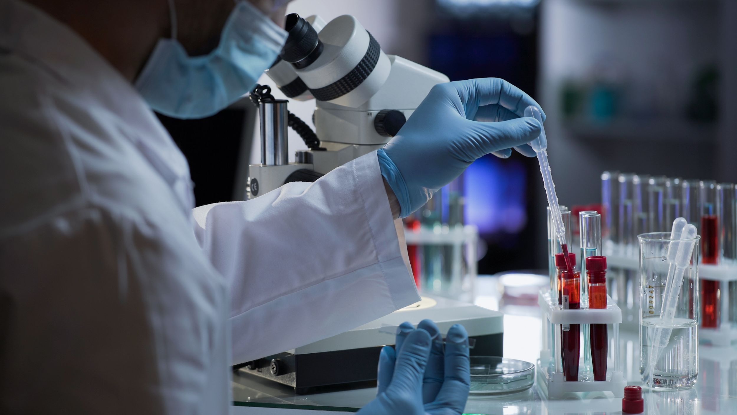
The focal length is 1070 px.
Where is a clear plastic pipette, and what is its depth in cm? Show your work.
Pixel: (548, 182)
Endpoints: (531, 105), (569, 270)
Apparent span = √((569 − 531)² + (270 − 105)²) = 169 px
True span ≈ 15.1 cm
Depth = focal length × true span ÷ apparent span = 1070 × 15.1 ÷ 169 = 95.6 cm
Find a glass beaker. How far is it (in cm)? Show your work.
Pixel: (682, 324)
Endpoints: (660, 232), (674, 387)
Apparent span = √((674 − 660)² + (387 − 232)²) = 156 px
True span ≈ 13.8 cm
Depth = focal length × true span ÷ apparent span = 1070 × 13.8 ÷ 156 = 94.7 cm
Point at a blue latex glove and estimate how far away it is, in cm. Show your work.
Pixel: (455, 136)
Endpoints: (385, 178), (526, 94)
Apparent span = √((526 − 385)² + (178 − 94)²) = 164 px
True span ≈ 14.6 cm
Depth = focal length × true span ÷ apparent span = 1070 × 14.6 ÷ 164 = 95.3 cm
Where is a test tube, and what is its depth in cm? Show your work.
Pixel: (586, 252)
Endpoints: (586, 374), (590, 211)
Apparent span = √((590 − 586)² + (374 − 211)²) = 163 px
True span ≈ 14.4 cm
Depth = focal length × true span ÷ apparent span = 1070 × 14.4 ÷ 163 = 94.5 cm
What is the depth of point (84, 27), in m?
0.74
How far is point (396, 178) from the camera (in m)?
0.94
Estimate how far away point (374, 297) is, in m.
0.95
